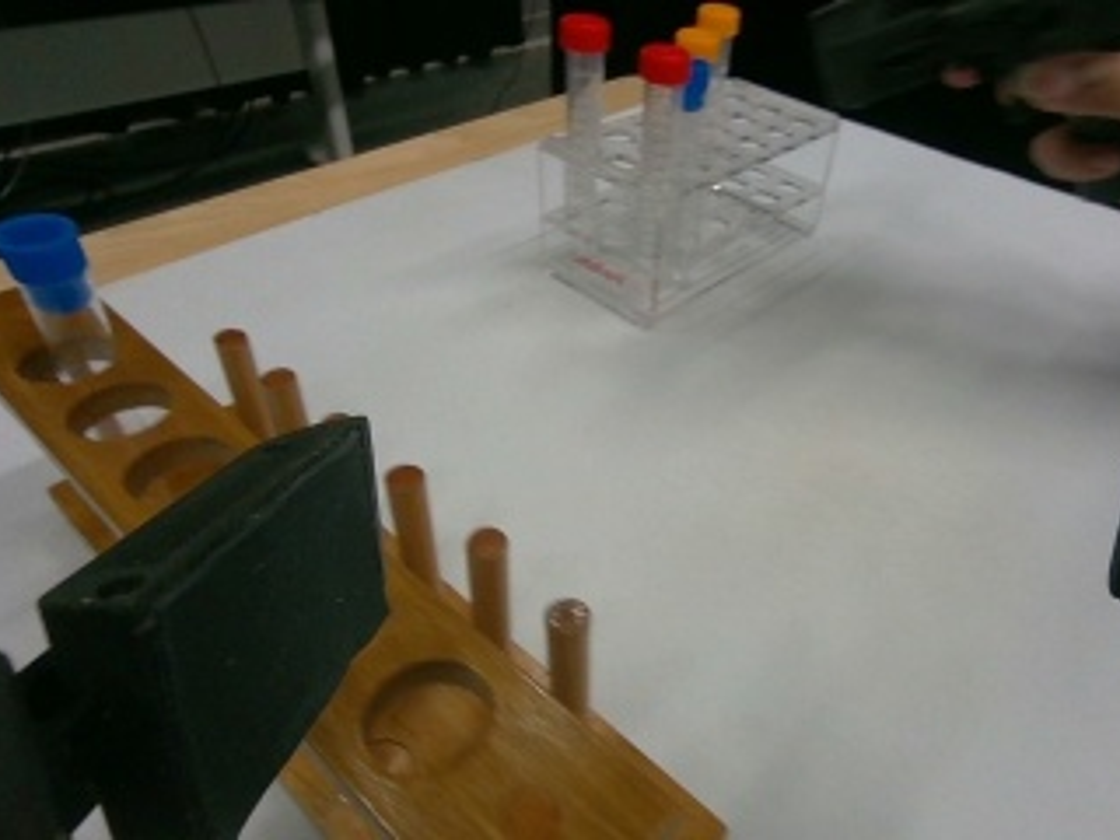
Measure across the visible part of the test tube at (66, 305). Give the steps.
Actual size ≈ 4.0 cm
Edges: (24, 215), (97, 370)
Size in pixels = sqrt((97 - 24)^2 + (370 - 215)^2) = 171 px
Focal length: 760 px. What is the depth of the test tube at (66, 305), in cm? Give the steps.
Distance from the camera = focal length * actual size / size in pixels = 760 * 4.0 / 171 = 17.8 cm
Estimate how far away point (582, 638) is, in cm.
16.9
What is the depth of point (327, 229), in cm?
42.9
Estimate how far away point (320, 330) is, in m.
0.359
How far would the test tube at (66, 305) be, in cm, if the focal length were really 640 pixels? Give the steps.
Distance from the camera = focal length * actual size / size in pixels = 640 * 4.0 / 171 = 15.0 cm
